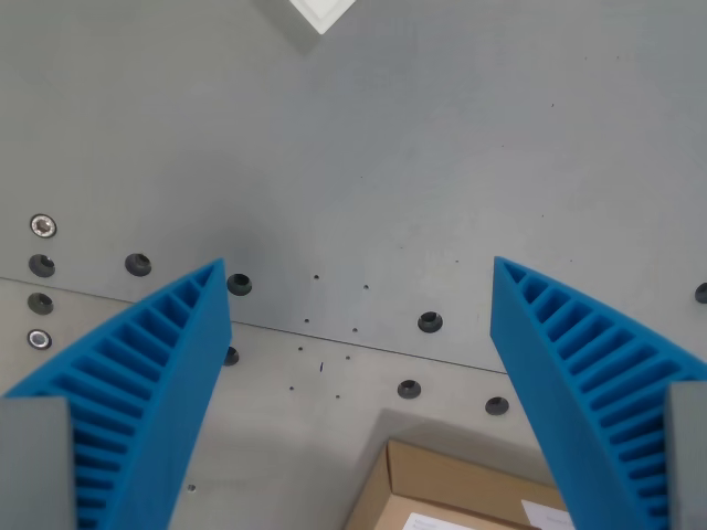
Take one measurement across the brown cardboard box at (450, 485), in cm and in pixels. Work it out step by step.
Physical span ≈ 15.1 cm
Endpoints: (365, 485), (547, 485)
Span in the image = 547 - 365 = 182 px
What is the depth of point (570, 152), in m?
0.433
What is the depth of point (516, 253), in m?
0.464
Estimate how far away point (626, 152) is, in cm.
43.4
